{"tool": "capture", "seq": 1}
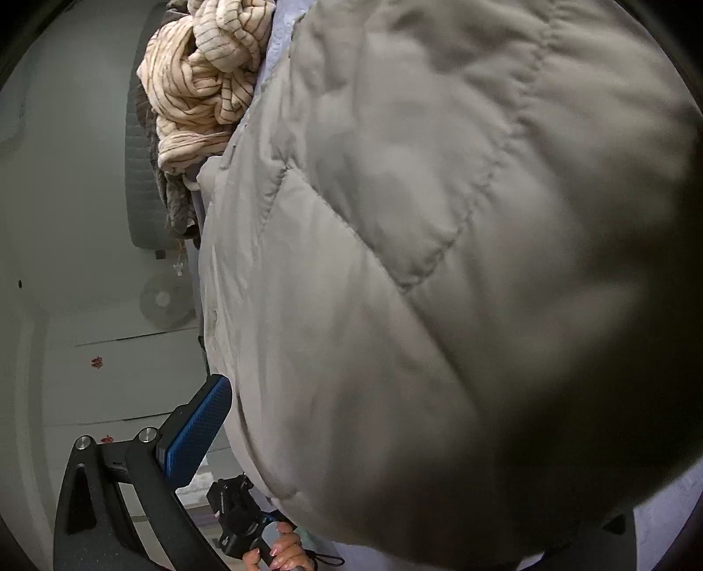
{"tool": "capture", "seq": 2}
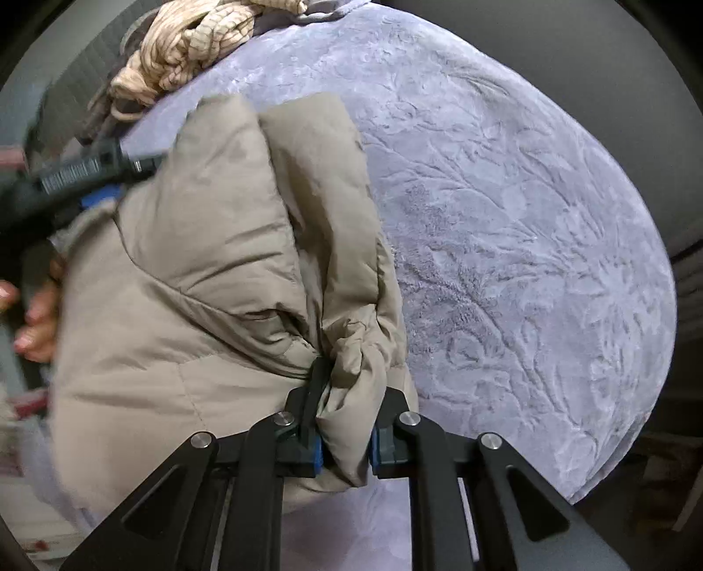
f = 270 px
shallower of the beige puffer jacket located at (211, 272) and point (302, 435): point (302, 435)
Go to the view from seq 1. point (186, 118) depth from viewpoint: 0.31m
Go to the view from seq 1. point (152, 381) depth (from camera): 1.58m
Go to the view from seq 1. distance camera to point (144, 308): 1.63m
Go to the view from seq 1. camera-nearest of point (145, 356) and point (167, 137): point (167, 137)
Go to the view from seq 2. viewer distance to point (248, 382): 0.12m
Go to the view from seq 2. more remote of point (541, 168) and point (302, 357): point (541, 168)
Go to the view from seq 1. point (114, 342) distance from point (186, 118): 1.98m
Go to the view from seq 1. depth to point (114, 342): 1.46m
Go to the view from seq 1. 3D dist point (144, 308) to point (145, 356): 0.36m
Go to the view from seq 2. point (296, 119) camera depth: 0.13m
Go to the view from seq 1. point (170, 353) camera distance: 1.77m
